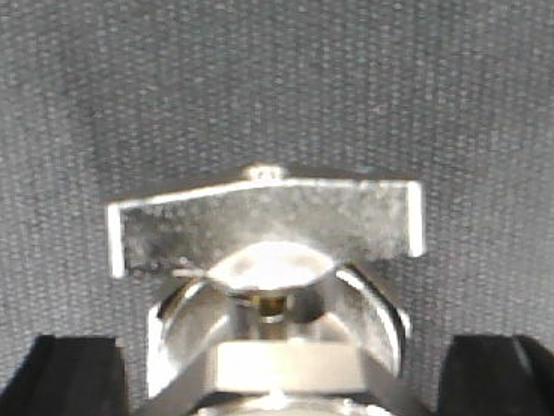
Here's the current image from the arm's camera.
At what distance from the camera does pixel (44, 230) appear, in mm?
163 mm

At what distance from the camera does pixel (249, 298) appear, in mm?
116 mm

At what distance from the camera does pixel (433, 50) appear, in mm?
154 mm

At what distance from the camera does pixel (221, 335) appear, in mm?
122 mm

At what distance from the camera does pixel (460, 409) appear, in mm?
100 mm

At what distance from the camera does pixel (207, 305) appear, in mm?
129 mm

